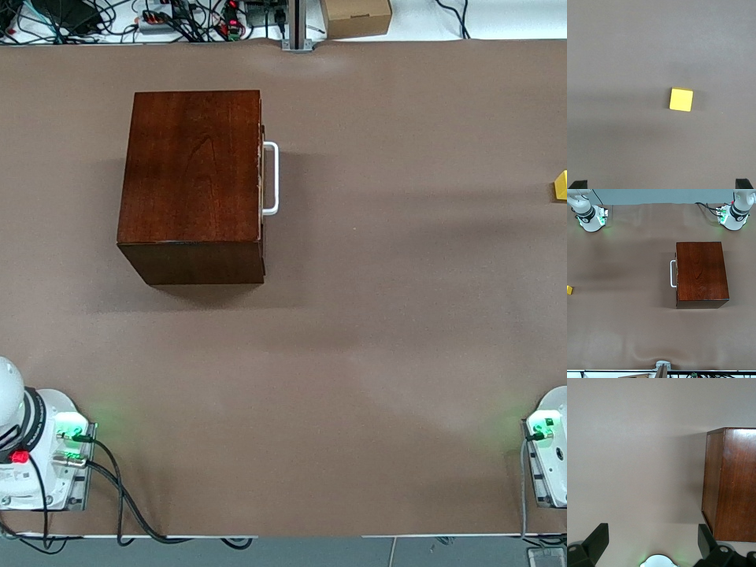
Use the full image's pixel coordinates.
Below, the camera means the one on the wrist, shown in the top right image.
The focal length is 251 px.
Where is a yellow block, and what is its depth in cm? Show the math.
Position in the image: (681, 100)
Endpoints: (669, 97), (692, 100)
Size in pixels = sqrt((692 - 669)**2 + (100 - 97)**2) = 23 px
Actual size ~ 5.5 cm
Distance from the camera = focal length * actual size / size in pixels = 251 * 5.5 / 23 = 60.0 cm
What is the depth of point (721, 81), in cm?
63.0
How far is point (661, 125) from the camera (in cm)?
64.9
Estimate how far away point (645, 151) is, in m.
0.659
